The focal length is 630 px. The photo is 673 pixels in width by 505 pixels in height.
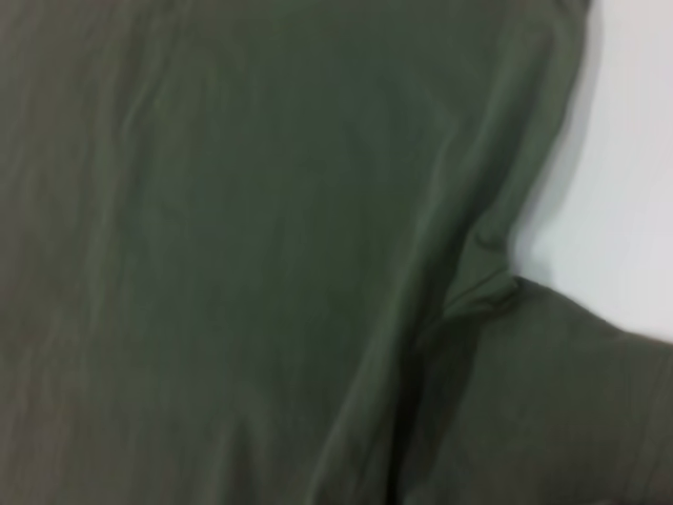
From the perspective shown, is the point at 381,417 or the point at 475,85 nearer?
the point at 381,417

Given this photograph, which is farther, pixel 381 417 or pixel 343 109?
pixel 343 109

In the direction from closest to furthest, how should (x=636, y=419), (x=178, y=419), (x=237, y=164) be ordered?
1. (x=636, y=419)
2. (x=178, y=419)
3. (x=237, y=164)

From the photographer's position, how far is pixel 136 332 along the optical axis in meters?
0.322

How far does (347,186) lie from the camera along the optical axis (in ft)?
0.990

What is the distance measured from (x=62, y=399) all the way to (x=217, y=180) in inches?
5.34

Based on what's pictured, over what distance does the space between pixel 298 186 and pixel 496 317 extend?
4.78 inches

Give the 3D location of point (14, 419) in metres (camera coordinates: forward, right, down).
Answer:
(0.333, -0.170, 0.086)

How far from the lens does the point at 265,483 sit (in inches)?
10.24

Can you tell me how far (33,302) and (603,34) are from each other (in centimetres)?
32.3

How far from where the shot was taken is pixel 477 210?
10.39 inches

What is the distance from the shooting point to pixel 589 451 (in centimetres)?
21.7

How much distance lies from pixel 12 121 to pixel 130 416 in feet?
0.847

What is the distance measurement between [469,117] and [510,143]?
1.01 inches

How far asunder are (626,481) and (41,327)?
0.296 m

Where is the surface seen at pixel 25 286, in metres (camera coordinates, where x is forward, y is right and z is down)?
(0.372, -0.183, 0.019)

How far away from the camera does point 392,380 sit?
0.242 m

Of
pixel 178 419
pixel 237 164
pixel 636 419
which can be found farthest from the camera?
pixel 237 164

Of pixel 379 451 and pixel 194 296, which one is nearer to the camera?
pixel 379 451

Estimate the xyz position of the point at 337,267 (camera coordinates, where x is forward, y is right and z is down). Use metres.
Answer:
(0.286, -0.003, 0.006)

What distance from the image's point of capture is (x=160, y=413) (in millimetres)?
296

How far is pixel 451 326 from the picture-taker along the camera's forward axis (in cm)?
25.0

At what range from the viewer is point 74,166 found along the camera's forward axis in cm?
39.7
